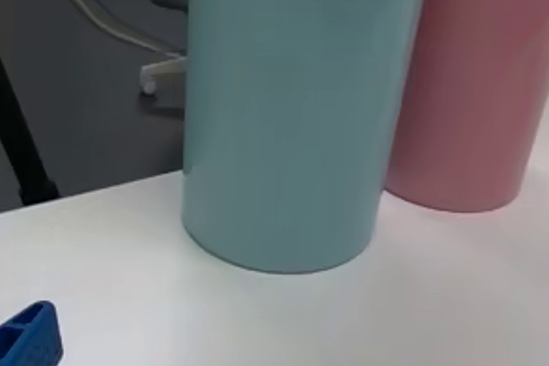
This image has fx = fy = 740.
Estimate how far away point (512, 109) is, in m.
0.532
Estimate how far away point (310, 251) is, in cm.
45.9
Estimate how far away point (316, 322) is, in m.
0.429
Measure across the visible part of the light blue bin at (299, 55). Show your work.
True span ~ 12.8 cm
Opposite edges: (187, 87), (402, 92)
Span in pixels = sqrt((402 - 187)**2 + (92 - 87)**2) = 215 px
